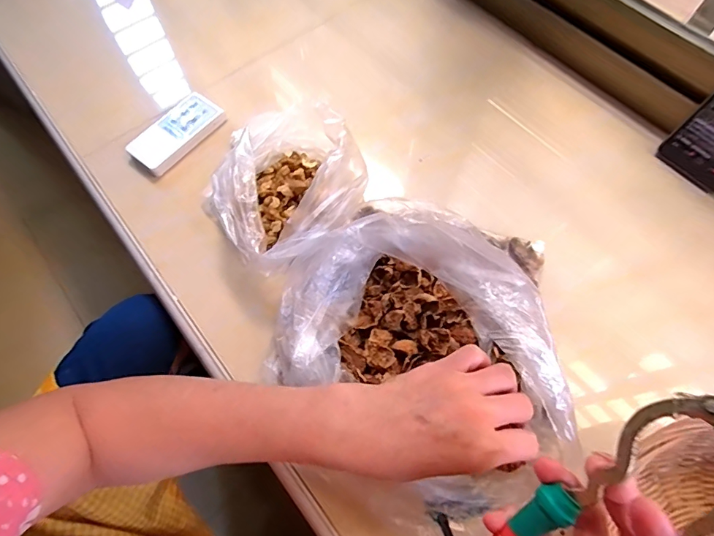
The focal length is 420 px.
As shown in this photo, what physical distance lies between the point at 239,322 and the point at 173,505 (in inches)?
9.73

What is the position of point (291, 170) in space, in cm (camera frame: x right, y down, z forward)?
(-6.7, -9.9, 42.6)

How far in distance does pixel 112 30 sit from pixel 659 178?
77.13 inches

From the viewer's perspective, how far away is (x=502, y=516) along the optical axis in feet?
0.754

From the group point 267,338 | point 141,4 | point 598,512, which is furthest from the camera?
point 141,4

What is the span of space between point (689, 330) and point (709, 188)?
0.168 meters

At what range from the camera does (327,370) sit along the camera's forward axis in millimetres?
325

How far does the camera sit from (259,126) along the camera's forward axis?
1.368ft

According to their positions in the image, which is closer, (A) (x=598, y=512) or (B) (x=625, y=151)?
(A) (x=598, y=512)

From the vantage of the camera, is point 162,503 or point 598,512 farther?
point 162,503

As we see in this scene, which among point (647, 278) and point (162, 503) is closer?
point (647, 278)

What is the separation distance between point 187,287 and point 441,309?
242 mm

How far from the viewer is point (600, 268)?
0.418 metres

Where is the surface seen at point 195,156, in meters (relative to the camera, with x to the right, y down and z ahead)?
(-0.180, -0.124, 0.464)

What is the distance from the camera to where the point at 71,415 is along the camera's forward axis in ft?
0.886

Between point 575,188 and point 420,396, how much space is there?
320 millimetres

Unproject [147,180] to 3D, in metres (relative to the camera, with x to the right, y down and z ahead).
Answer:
(-0.226, -0.095, 0.450)

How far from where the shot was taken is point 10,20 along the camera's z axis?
0.974 m

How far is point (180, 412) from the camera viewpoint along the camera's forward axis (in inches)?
11.02

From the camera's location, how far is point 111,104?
1.638 metres

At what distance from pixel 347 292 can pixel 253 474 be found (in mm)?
577

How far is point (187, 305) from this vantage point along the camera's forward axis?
1.317 ft

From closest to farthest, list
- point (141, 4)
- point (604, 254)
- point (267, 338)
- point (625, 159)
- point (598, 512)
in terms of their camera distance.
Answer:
1. point (598, 512)
2. point (267, 338)
3. point (604, 254)
4. point (625, 159)
5. point (141, 4)
